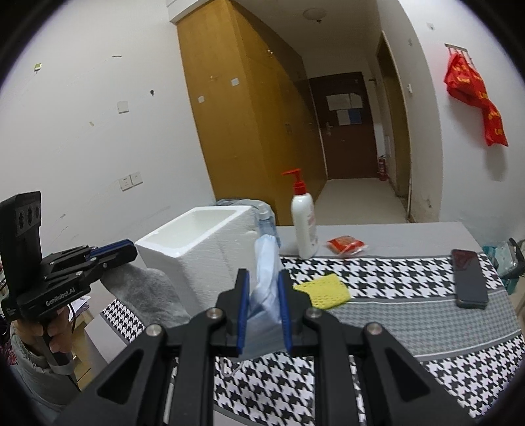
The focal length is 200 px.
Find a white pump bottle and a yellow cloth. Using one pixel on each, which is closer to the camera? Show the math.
White pump bottle: at (303, 225), depth ≈ 41.3 cm
Yellow cloth: at (323, 289), depth ≈ 32.5 cm
Compare the depths: 32.5 < 41.3
Closer: yellow cloth
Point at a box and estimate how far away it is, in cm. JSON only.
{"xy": [200, 242], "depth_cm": 27.0}
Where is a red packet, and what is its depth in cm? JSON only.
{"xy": [345, 245], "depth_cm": 42.0}
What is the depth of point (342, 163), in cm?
352.6
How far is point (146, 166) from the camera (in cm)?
117.9
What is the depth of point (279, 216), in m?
1.706
